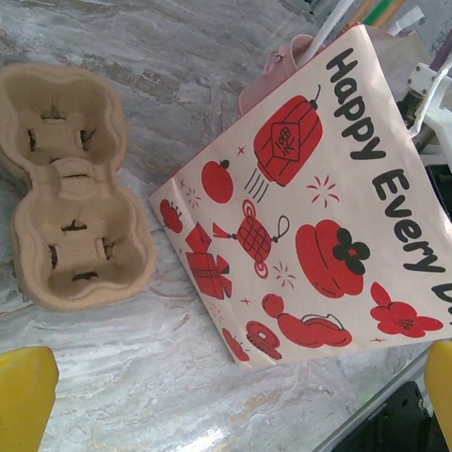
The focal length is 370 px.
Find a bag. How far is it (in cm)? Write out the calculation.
Location: (309, 207)
Edges: (253, 107), (383, 347)
Apparent size = √((383 − 253)² + (347 − 107)²) = 273 px
Actual size ≈ 19.2 cm
Depth = focal length × actual size / apparent size = 370 × 19.2 / 273 = 26.0 cm
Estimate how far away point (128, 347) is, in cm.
35.0
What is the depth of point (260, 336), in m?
0.345
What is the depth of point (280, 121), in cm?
24.7
